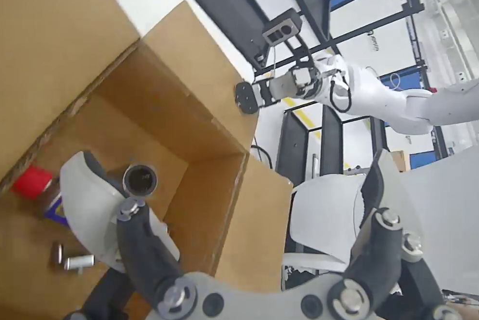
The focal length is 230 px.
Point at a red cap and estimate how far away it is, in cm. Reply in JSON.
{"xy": [37, 179], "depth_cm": 24.2}
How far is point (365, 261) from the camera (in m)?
0.066
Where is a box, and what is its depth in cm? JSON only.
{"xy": [62, 78], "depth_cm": 18.7}
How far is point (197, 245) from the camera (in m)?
0.327
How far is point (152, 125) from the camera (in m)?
0.393
